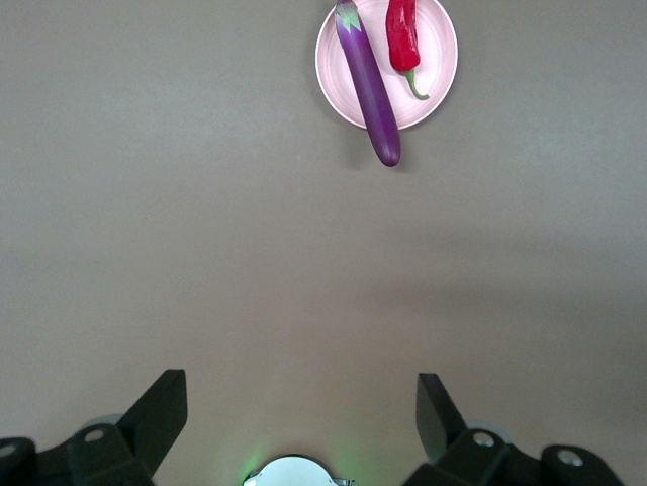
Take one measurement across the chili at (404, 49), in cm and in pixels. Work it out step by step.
Actual size ≈ 3.8 cm
Edges: (389, 52), (417, 48)
Size in the image = sqrt((417 - 389)^2 + (52 - 48)^2) = 28 px
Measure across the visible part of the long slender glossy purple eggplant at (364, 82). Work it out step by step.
Actual size ≈ 3.9 cm
Edges: (354, 86), (382, 78)
Size in the image = sqrt((382 - 354)^2 + (86 - 78)^2) = 29 px
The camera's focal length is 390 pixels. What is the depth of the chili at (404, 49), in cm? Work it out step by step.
Distance from the camera = focal length * actual size / size in the image = 390 * 3.8 / 28 = 52.9 cm
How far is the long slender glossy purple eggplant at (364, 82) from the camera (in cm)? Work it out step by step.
Distance from the camera = focal length * actual size / size in the image = 390 * 3.9 / 29 = 52.4 cm
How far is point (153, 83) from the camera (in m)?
0.592
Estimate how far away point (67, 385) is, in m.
0.700
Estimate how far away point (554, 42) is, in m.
0.560
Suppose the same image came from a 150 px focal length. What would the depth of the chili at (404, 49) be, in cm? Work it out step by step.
Distance from the camera = focal length * actual size / size in the image = 150 * 3.8 / 28 = 20.4 cm
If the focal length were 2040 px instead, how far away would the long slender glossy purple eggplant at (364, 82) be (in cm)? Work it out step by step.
Distance from the camera = focal length * actual size / size in the image = 2040 * 3.9 / 29 = 274.3 cm
